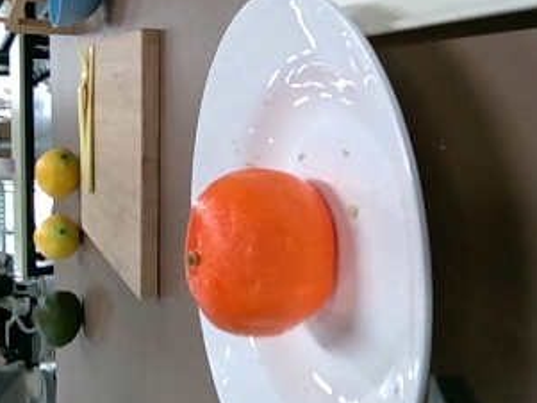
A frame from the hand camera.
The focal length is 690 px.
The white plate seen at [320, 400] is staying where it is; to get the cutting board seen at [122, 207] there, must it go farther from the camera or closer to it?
closer
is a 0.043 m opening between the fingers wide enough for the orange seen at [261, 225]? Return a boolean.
false
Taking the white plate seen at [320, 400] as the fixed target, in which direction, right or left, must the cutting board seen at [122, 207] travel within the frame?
right
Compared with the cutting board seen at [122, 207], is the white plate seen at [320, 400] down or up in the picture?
down
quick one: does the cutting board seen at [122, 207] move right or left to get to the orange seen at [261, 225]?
right
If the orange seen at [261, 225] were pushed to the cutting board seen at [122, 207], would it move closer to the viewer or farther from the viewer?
farther
